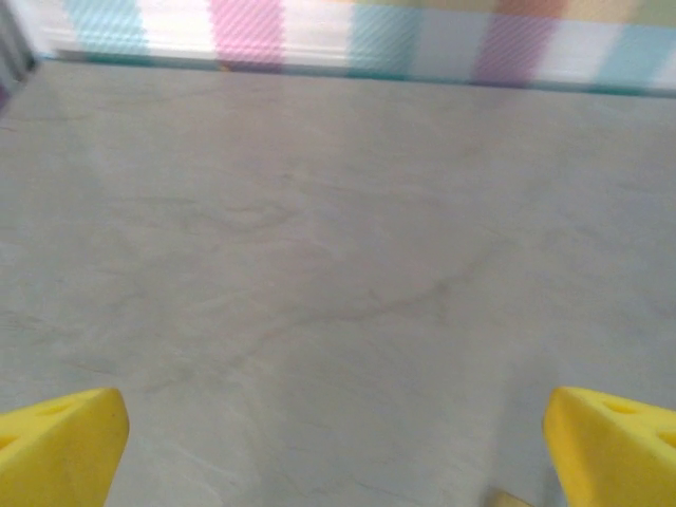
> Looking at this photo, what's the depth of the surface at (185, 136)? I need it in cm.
Looks like 44.9 centimeters.
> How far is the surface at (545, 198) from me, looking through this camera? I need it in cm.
43.5 centimeters.
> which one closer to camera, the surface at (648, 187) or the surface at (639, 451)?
Closer: the surface at (639, 451)
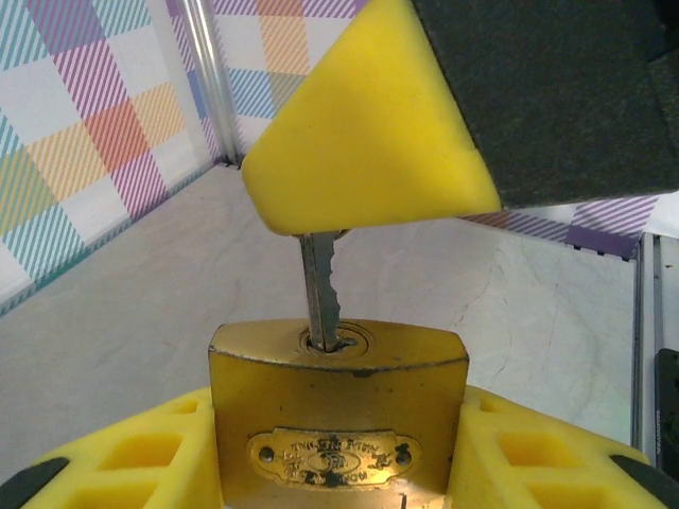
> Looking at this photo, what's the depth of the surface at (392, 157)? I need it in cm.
Looks like 6.0 centimeters.
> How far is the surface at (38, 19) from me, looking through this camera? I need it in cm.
52.3 centimeters.
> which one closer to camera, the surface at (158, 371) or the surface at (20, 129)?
Closer: the surface at (158, 371)
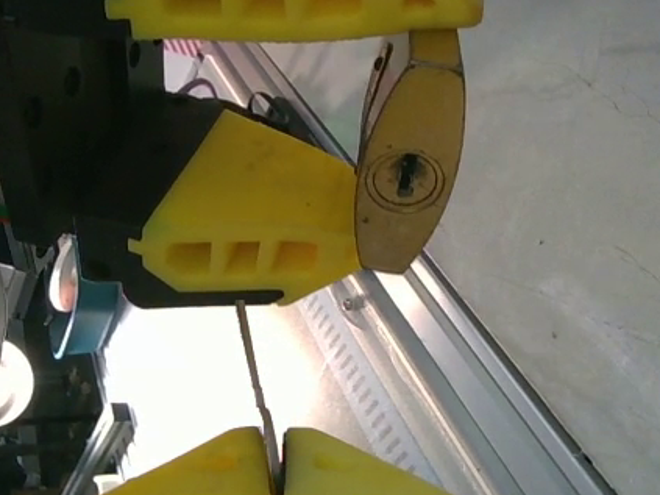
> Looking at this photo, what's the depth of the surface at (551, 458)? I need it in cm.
Looks like 36.3 centimeters.
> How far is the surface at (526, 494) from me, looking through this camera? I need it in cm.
37.2 centimeters.
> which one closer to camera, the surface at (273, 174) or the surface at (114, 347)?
Closer: the surface at (273, 174)
